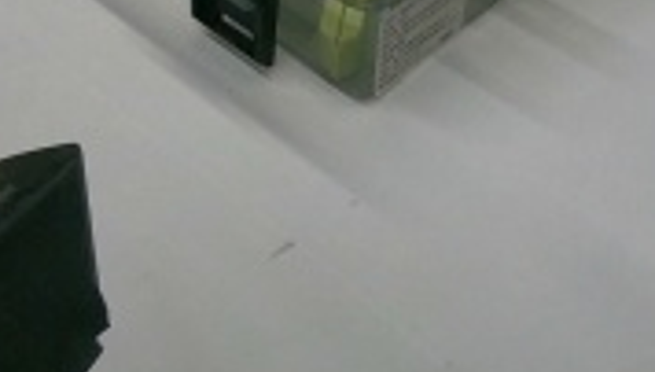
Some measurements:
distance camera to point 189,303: 163 millimeters
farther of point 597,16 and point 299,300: point 597,16
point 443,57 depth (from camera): 207 millimeters
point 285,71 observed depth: 203 millimeters
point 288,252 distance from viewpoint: 170 millimeters
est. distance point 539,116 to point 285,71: 65 millimeters
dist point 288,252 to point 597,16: 116 millimeters
